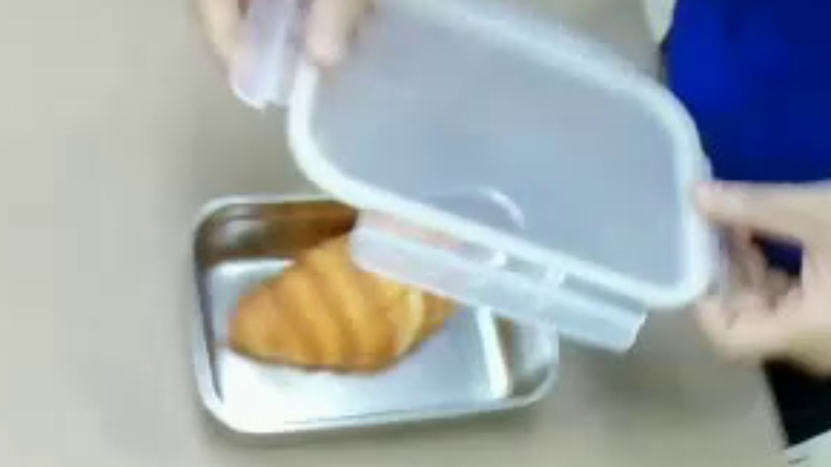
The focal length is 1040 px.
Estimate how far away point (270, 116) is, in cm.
60.4
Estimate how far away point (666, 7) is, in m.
1.987
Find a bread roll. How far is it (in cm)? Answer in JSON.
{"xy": [328, 316], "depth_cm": 53.1}
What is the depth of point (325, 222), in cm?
54.8
